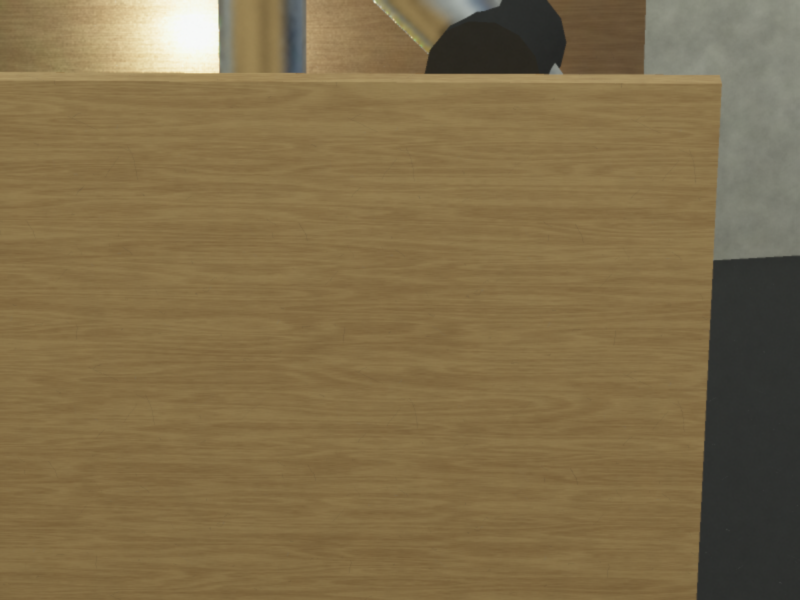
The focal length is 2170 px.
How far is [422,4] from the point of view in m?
1.794

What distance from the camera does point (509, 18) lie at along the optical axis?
179.0cm

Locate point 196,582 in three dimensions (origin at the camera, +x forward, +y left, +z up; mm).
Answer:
(1823, 171, -237)

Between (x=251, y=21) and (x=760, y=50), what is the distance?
2.982 meters

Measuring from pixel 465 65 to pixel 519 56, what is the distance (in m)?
0.047

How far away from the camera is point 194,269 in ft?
5.585

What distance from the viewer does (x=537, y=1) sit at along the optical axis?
184.8 cm

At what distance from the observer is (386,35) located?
106.28 inches

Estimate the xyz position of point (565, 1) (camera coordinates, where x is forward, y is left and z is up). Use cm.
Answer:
(266.8, -20.3, 36.7)

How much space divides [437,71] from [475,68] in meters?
0.033

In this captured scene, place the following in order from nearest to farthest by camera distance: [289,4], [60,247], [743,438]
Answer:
[60,247] < [289,4] < [743,438]

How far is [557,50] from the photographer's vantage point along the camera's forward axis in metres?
1.841

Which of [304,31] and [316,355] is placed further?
[304,31]

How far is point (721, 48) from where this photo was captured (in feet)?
15.258

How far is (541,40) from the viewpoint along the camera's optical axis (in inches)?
70.93

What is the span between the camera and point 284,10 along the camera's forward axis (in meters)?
1.836

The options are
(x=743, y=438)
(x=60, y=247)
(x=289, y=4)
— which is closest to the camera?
(x=60, y=247)

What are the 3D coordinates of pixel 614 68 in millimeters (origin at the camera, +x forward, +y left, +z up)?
(2701, -267, 288)

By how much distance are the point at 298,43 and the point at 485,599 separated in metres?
0.498

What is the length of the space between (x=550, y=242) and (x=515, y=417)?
6.09 inches

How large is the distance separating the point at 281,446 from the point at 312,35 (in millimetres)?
1043

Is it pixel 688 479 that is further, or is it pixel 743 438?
pixel 743 438

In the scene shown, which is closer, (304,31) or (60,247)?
(60,247)
